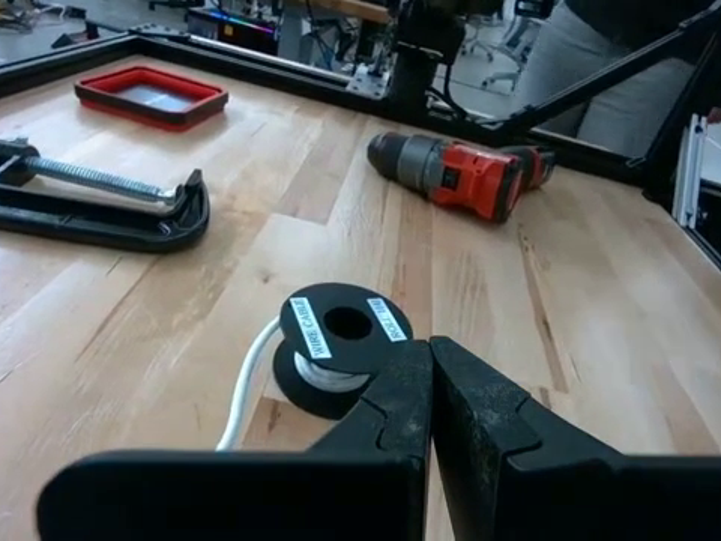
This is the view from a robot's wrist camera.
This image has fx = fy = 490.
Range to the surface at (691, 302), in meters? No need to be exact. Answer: 0.42
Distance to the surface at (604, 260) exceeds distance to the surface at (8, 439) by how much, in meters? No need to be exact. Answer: 0.25
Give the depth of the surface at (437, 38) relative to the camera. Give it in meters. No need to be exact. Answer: 0.61
